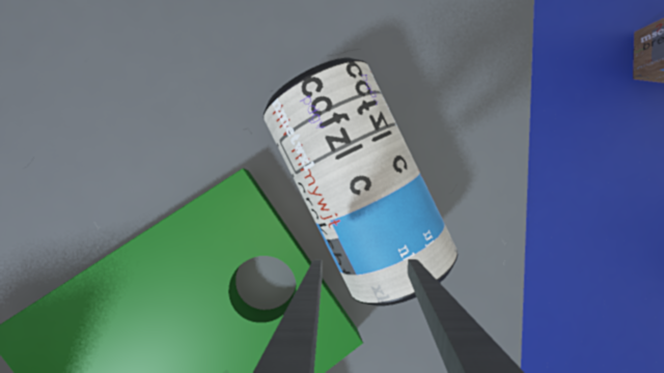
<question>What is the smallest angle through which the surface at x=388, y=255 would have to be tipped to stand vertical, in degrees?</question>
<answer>73 degrees</answer>
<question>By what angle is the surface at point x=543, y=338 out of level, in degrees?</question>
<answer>0 degrees</answer>
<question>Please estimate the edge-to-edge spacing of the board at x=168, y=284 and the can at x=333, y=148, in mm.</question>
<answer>14 mm</answer>
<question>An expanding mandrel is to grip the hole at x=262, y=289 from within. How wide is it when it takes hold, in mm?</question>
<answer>40 mm</answer>
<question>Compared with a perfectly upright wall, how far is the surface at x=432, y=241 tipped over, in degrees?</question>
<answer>66 degrees</answer>
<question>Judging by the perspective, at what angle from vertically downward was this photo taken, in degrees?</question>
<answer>7 degrees</answer>
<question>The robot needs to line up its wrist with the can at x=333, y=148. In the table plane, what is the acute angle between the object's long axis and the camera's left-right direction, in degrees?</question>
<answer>63 degrees</answer>
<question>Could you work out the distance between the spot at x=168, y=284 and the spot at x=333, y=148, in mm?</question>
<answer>126 mm</answer>
